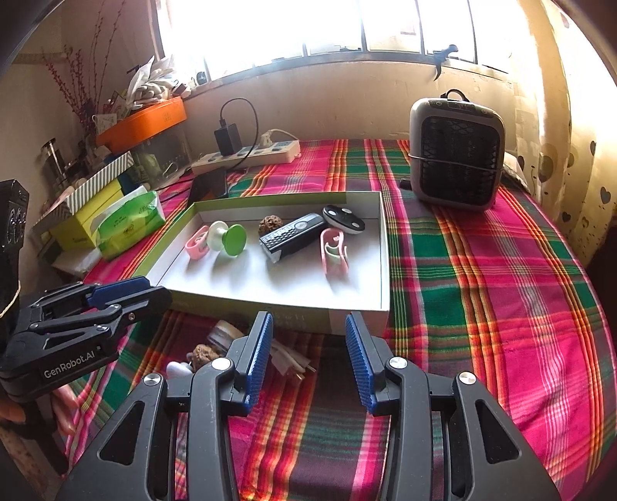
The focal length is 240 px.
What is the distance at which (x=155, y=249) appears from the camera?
0.230 m

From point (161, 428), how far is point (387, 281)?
14.6 cm

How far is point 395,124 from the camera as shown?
18.79 inches

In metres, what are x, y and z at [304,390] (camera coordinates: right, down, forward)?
(-0.002, 0.088, 0.141)

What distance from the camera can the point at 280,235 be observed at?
0.224 m

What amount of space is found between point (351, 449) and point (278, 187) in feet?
1.131

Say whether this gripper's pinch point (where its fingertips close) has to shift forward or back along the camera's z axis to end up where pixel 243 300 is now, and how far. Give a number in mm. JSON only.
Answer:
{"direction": "forward", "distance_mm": 27}

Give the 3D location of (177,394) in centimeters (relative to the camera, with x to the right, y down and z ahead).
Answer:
(-4.5, 4.7, 6.3)

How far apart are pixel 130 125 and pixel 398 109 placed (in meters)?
0.641

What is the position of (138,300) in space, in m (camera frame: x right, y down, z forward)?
(-0.113, 0.028, 0.128)

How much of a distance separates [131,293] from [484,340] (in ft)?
0.923

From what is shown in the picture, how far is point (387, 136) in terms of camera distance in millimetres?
503

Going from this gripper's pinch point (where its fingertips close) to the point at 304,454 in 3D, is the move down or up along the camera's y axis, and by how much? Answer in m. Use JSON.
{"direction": "down", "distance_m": 0.082}

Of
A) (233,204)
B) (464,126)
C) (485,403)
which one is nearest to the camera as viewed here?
(485,403)

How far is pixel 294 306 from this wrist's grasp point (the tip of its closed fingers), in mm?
22

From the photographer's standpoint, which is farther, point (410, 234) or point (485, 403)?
point (410, 234)

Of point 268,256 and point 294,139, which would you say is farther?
point 294,139

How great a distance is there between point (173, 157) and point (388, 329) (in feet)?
2.207

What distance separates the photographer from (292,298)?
0.197 meters

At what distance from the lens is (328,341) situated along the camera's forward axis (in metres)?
0.163

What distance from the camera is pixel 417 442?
4.2 centimetres

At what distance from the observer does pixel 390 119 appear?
0.472 metres

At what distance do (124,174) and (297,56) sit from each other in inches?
21.98

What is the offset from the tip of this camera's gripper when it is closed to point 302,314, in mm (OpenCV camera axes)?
(-4, 0, 23)

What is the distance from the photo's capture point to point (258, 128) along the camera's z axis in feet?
1.822

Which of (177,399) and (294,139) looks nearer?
(177,399)

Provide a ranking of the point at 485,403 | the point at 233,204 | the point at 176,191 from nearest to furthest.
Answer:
the point at 485,403 → the point at 233,204 → the point at 176,191
